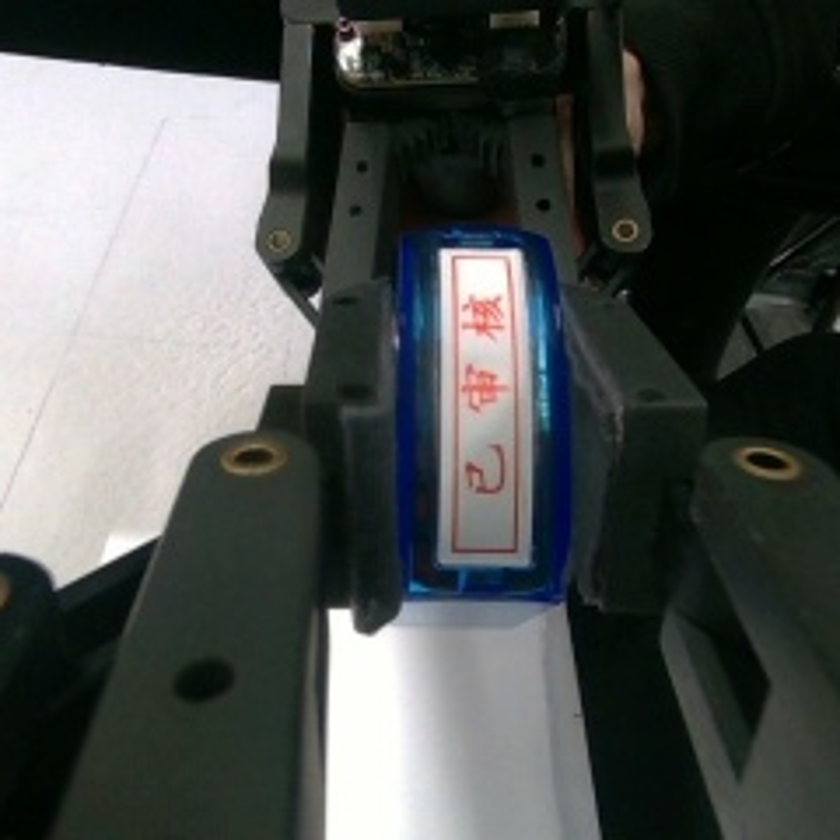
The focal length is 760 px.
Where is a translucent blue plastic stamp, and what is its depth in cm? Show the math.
Pixel: (481, 358)
Opposite edges: (484, 229), (484, 600)
Apparent span = 600 - 229 = 371 px
Physical span ~ 5.4 cm
Depth = focal length * physical span / apparent span = 760 * 5.4 / 371 = 11.1 cm
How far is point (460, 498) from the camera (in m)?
0.10
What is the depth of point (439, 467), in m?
0.10
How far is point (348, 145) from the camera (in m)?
0.16
